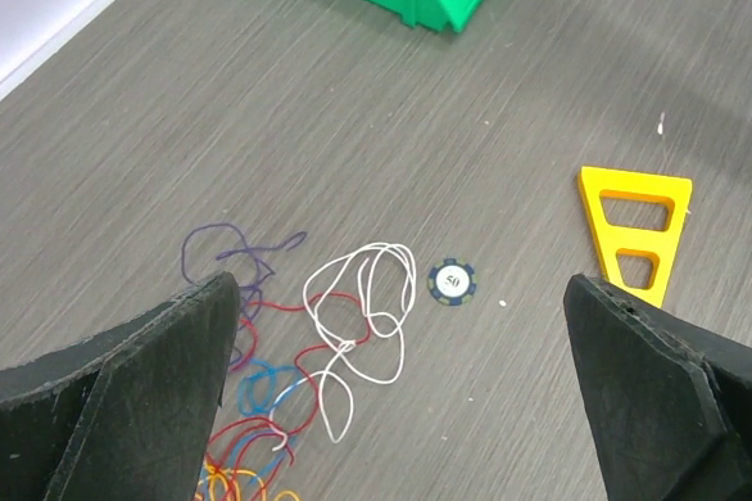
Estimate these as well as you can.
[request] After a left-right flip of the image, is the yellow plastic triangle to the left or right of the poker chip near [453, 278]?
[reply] left
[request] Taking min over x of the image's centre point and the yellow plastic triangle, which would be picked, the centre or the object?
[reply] the centre
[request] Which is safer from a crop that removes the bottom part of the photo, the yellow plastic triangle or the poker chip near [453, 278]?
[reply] the yellow plastic triangle
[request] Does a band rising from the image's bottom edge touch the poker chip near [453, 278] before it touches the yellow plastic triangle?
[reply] yes
